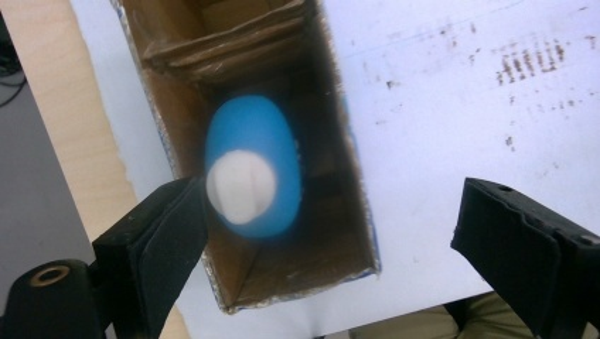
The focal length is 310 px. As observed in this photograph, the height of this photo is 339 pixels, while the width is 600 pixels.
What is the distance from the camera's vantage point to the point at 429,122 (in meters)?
0.330

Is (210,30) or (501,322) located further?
(501,322)

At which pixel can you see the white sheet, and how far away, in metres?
(452, 91), 0.326 metres

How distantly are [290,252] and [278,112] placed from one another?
0.382 ft

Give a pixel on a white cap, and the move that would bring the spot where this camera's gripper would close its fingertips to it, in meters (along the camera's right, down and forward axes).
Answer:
(241, 185), offset (-0.036, 0.000, 0.024)

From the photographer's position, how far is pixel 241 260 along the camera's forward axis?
0.224 m

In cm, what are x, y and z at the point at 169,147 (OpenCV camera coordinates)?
(-7.3, -1.3, 17.2)

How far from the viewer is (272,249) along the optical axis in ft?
0.854

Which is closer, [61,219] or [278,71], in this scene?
[278,71]

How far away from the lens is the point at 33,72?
35.5 cm

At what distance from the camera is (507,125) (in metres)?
0.329

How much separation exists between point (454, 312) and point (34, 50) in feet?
2.475

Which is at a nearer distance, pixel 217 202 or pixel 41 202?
pixel 217 202

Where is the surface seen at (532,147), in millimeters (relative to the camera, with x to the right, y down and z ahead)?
(253, -24, 331)

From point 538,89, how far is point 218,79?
1.080ft

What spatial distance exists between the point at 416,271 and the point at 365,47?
10.01 inches

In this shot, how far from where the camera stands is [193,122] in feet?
0.685

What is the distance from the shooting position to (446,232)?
342 mm

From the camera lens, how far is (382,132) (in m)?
0.331
